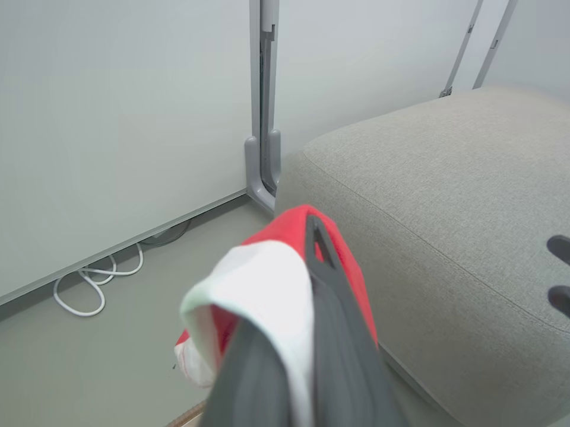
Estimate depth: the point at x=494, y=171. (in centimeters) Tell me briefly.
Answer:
Measured from the camera, the point at x=494, y=171 is 44.3 cm away.
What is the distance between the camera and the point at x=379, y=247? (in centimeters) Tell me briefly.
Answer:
The distance from the camera to the point at x=379, y=247 is 41.2 cm.
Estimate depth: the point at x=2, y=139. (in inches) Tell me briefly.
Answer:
The point at x=2, y=139 is at a depth of 18.0 in.
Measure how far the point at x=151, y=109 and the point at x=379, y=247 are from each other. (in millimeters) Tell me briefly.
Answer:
The distance from the point at x=151, y=109 to the point at x=379, y=247 is 499 mm.
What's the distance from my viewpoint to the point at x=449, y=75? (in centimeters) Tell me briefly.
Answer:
The camera sees the point at x=449, y=75 at a depth of 128.6 cm.
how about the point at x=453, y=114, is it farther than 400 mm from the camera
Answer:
yes
